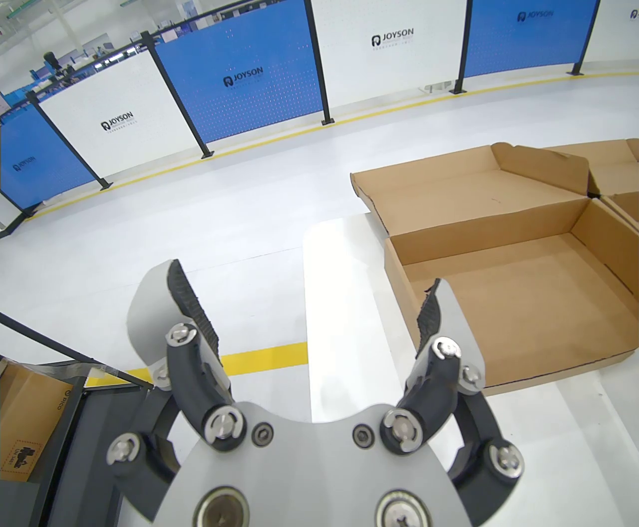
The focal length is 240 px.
Q1. I wonder if the point at column 103, row 353 is further away from the camera than the point at column 438, row 299. True or false?
A1. true

Q2. Out of the point at column 75, row 50 and the point at column 434, row 177, which is closer in?
A2. point at column 434, row 177

Q3. What's the as-the-crow-flies distance from the point at column 125, row 119 to the point at column 274, row 265? (Unit: m) Number only.
A3. 2.69

